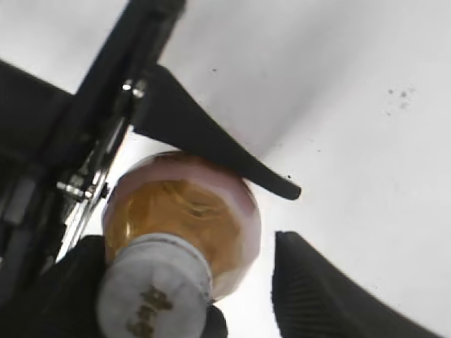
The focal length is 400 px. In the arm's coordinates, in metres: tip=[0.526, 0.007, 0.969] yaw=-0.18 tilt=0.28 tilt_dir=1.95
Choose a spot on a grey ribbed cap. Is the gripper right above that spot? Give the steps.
Grey ribbed cap: pixel (151, 296)
Spot straight below the gripper: (191, 263)
Gap right in the image ≈ -0.006 m
Gap up in the image ≈ 0.002 m
Image right, in the arm's axes = (cos(yaw), sin(yaw)) = (cos(-0.18), sin(-0.18)) = (0.984, -0.179)
Image up, in the arm's axes = (-sin(yaw), cos(yaw)) = (0.179, 0.984)
Move = gap right × image right + gap up × image up = -0.006 × (0.984, -0.179) + 0.002 × (0.179, 0.984) = (-0.006, 0.003) m
New position = tip + move = (0.526, 0.007) + (-0.006, 0.003) = (0.520, 0.010) m
Length of the move = √((-0.006)² + 0.003²) = 0.007 m
Lined up (within 0.02 m)? 0.007 < 0.02, so yes
